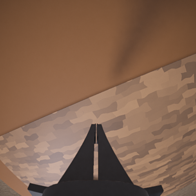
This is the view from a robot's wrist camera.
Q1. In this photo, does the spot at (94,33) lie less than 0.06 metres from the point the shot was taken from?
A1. No.

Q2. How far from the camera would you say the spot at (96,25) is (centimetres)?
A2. About 14.4 centimetres.

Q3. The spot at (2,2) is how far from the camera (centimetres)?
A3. About 12.4 centimetres.

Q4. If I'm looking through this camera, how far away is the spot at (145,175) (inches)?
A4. About 9.4 inches.

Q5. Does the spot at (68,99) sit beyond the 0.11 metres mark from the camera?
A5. Yes.

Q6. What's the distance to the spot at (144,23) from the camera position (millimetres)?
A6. About 141 millimetres.

